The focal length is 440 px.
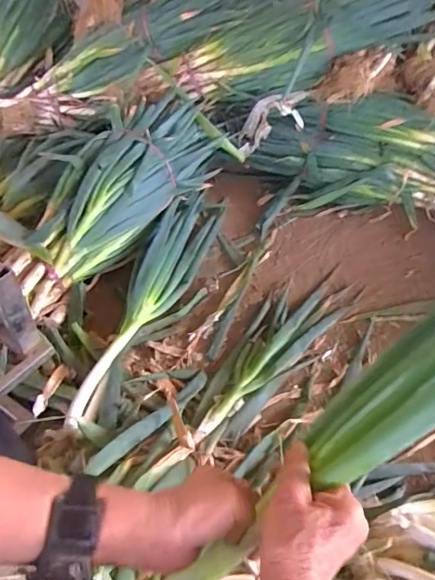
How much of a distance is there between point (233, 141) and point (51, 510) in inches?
52.87

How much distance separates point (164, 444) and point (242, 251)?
0.64m

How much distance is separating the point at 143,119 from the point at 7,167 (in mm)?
434

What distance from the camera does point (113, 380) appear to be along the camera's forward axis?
893mm

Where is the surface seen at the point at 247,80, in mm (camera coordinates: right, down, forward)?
(96, -661, 1394)

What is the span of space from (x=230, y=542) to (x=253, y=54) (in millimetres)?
1367

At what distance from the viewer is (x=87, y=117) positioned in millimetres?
1433

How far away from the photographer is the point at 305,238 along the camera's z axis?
1320mm

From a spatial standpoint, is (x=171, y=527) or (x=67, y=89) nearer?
(x=171, y=527)

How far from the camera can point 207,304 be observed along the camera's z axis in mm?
1112

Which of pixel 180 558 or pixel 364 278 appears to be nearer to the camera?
pixel 180 558

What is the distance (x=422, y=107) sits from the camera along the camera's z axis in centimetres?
131.6

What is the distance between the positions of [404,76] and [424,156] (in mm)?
259

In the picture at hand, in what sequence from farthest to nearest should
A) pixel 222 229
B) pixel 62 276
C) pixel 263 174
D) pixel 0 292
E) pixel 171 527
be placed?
1. pixel 263 174
2. pixel 222 229
3. pixel 62 276
4. pixel 0 292
5. pixel 171 527

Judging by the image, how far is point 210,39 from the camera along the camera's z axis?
4.483 ft

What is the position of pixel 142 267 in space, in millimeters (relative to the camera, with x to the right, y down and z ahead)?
(-191, -57, 1112)

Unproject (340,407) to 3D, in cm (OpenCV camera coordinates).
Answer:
(11.3, 10.7, 39.7)

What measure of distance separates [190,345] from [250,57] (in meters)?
0.93

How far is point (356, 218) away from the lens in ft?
4.61

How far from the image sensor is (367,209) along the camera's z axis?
141.8 cm

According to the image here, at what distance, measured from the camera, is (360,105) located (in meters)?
1.33

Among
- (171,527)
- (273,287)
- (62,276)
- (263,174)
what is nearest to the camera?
(171,527)
